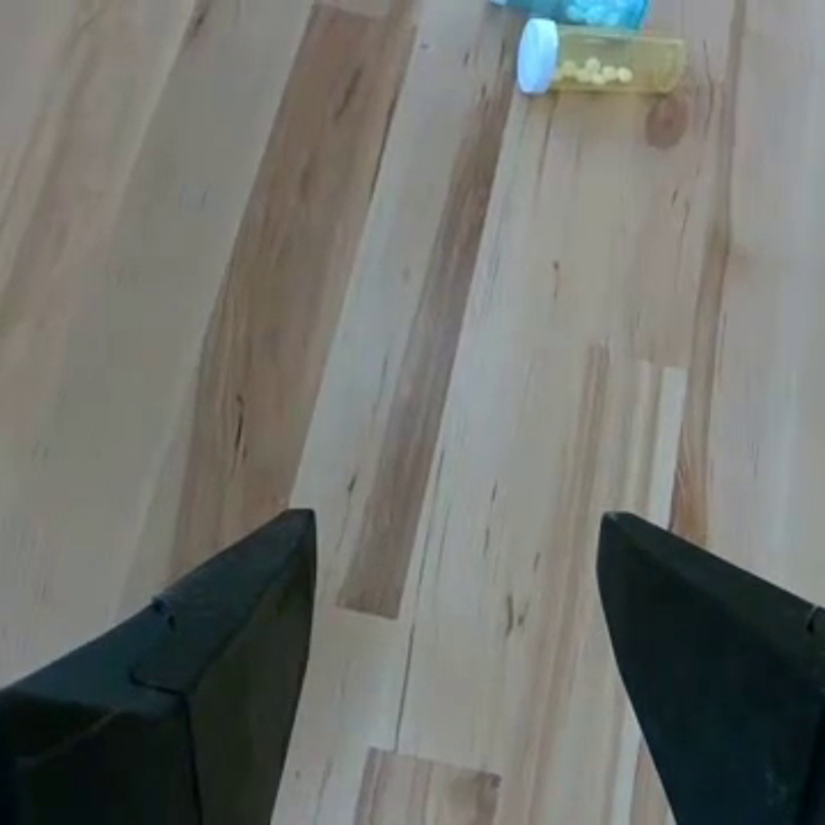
Q1. which direction does the yellow bottle near (574, 58) need to go to line up with the gripper, right or left as seen in the picture?
A1. left

Q2. Is 41 cm forward too far, in the sense that the gripper's fingertips would go past the yellow bottle near (574, 58)? Answer yes or no.
A2. yes

